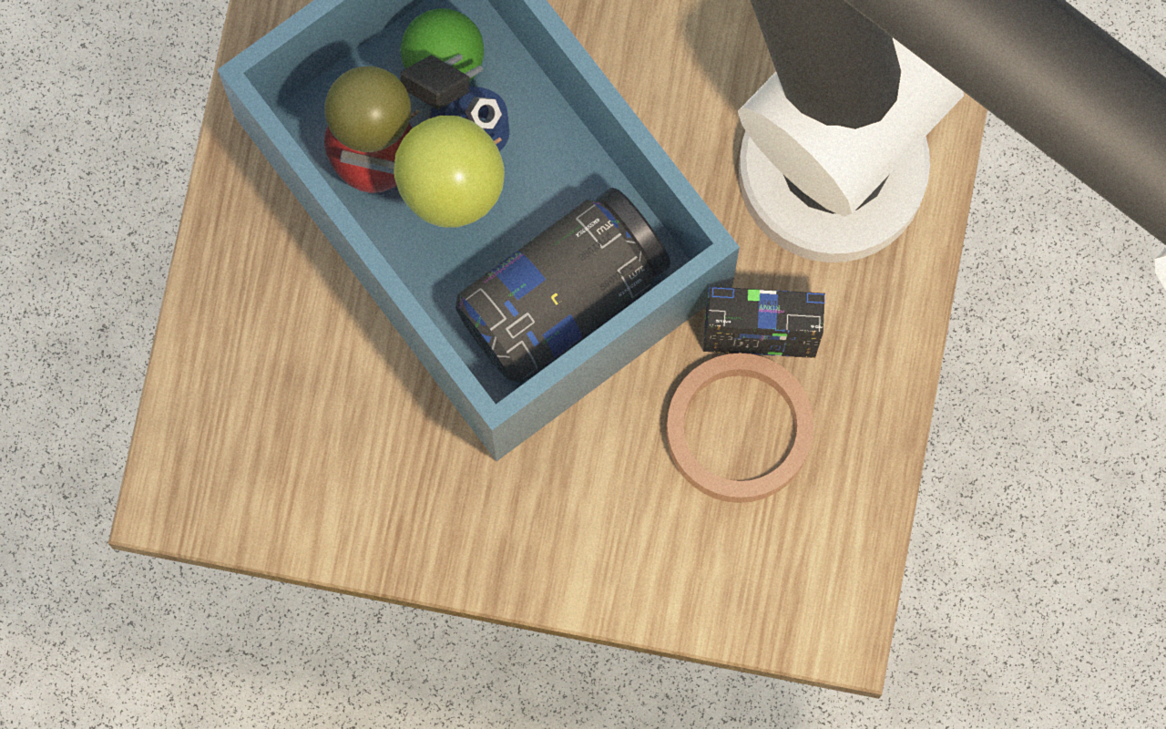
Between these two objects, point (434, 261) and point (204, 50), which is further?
point (204, 50)

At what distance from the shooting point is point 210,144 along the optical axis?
8.096 ft

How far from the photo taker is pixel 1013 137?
3.328 meters

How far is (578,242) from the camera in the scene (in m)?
2.378

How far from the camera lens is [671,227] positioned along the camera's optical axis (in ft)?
7.968

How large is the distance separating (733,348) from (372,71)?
1.007ft

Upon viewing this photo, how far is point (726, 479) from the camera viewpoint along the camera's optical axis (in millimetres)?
2398

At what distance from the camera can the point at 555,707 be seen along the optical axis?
3.227 metres

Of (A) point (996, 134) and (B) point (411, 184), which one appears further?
(A) point (996, 134)

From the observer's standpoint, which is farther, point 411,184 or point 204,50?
point 204,50

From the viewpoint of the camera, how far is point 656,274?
2.405 meters

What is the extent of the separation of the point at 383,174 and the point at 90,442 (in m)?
0.941

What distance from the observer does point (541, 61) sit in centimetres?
245.5

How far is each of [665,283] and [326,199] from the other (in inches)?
8.93

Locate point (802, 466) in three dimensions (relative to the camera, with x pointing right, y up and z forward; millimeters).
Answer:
(147, -68, 2414)

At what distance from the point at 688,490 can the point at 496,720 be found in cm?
85.0

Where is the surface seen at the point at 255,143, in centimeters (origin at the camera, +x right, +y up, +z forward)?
(-22.4, 15.1, 246.4)
